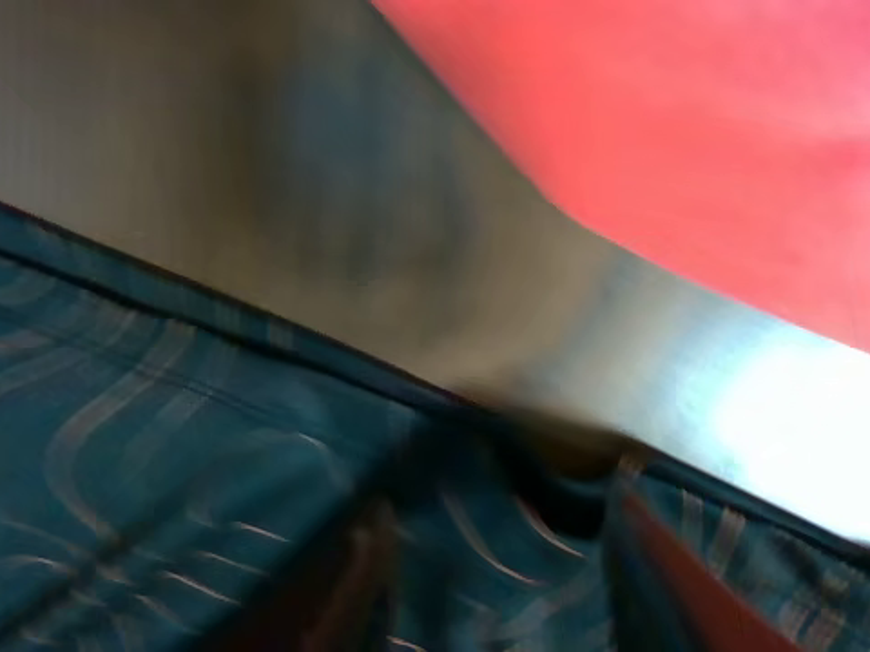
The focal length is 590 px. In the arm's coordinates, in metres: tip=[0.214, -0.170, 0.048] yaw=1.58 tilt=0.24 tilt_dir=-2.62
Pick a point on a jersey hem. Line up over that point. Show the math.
Jersey hem: pixel (285, 350)
Where the gripper would land: (525, 408)
Offset right in the picture ≈ -0.066 m
Offset up in the picture ≈ 0.014 m
Picture right, in the arm's axes = (cos(yaw), sin(yaw)) = (cos(1.58), sin(1.58)) = (-0.009, 1.000)
Picture up, in the arm's axes = (-sin(yaw), cos(yaw)) = (-1.000, -0.009)
Move = offset right × picture right + offset up × picture up = -0.066 × (-0.009, 1.000) + 0.014 × (-1.000, -0.009) = (-0.013, -0.066) m
Goal = tip + move = (0.214, -0.170) + (-0.013, -0.066) = (0.201, -0.236) m
Length of the move = √((-0.013)² + (-0.066)²) = 0.067 m
Lined up to begin with (within 0.02 m)? 0.067 ≥ 0.02, so no
